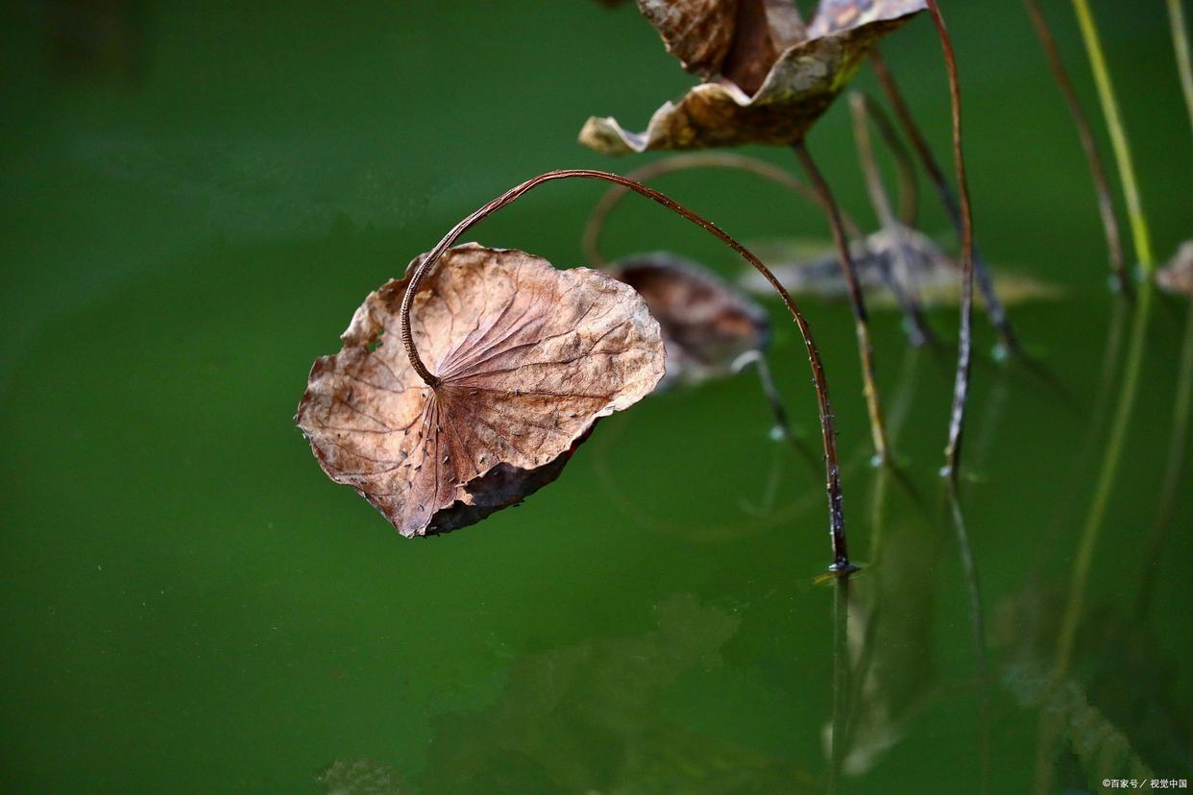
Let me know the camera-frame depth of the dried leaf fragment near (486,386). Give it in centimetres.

Around 92.6 centimetres

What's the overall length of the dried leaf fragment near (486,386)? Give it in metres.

Around 0.179 metres

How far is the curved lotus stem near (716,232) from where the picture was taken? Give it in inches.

Around 36.3 inches

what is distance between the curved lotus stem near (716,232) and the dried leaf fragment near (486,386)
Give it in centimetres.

Around 13.7 centimetres

